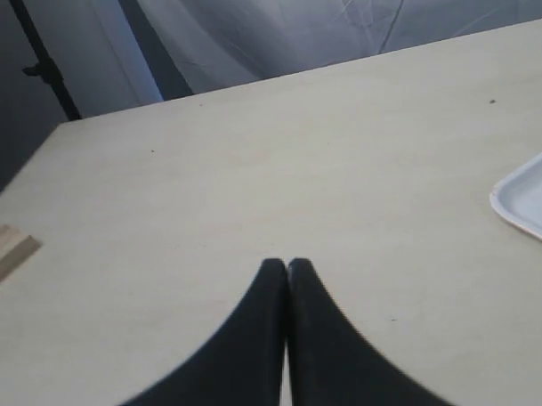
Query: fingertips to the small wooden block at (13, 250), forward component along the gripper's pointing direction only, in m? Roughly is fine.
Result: Approximately 0.27 m.
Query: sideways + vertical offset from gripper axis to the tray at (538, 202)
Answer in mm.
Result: Right by 193 mm, down by 68 mm.
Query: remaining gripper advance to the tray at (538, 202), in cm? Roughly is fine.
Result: Approximately 21 cm.
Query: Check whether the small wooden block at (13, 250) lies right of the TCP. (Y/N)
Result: N.
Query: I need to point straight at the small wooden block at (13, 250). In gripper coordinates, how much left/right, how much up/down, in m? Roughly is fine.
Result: Left by 0.26 m, down by 0.15 m.
